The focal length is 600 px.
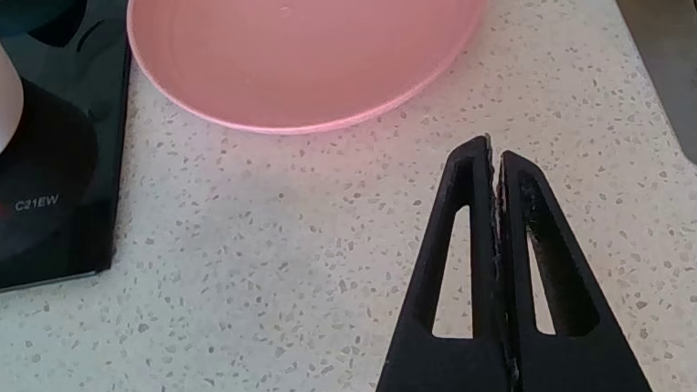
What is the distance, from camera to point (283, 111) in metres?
0.320

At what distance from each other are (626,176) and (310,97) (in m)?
0.170

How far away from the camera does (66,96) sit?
362 mm

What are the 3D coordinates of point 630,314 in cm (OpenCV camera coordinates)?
(12.4, 5.3, 24.9)

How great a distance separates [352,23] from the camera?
1.151 ft

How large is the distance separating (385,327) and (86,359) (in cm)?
13.7

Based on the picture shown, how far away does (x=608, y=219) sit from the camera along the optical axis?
0.269 metres

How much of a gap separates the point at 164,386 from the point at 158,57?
0.172 metres

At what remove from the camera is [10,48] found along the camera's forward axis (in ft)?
1.278

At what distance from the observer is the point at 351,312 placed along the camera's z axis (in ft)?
0.902

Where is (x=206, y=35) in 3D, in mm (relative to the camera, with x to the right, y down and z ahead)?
(-80, -94, 359)

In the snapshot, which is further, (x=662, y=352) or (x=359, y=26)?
(x=359, y=26)

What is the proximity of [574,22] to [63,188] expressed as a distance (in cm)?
28.9

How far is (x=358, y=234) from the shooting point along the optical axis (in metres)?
0.291

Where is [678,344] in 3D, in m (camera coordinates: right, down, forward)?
(0.141, 0.064, 0.239)

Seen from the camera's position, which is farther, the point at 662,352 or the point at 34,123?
the point at 34,123

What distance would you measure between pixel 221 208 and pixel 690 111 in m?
0.251

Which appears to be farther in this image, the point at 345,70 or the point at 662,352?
the point at 345,70

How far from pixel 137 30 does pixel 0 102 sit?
0.251 ft

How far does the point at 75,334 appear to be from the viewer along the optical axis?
0.296 meters

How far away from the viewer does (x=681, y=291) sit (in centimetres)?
24.8
